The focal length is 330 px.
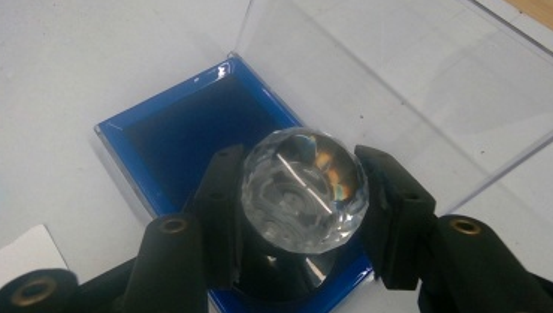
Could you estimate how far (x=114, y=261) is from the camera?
143 millimetres

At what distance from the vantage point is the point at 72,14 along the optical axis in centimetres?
21.5

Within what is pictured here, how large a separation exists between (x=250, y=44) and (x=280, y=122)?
0.248ft

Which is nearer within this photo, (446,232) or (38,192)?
(446,232)

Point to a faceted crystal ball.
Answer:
[304, 189]

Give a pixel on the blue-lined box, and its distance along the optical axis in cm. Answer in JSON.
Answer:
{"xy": [183, 135], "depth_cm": 16.2}

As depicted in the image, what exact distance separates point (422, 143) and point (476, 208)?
0.045 m

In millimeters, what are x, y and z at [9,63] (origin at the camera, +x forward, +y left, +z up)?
(190, 158, 55)

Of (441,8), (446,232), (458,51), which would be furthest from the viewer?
(441,8)

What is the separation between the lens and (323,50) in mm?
221

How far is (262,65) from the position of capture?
0.685 ft

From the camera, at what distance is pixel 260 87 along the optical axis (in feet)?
0.584

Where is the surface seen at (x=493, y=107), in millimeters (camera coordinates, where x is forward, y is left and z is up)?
(211, -140, 32)

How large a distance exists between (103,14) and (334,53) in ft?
0.513

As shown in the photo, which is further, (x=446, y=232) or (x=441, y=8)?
(x=441, y=8)

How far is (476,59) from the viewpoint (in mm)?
232

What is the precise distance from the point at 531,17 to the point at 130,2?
1.006ft

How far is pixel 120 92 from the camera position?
188mm

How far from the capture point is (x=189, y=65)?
0.666 feet
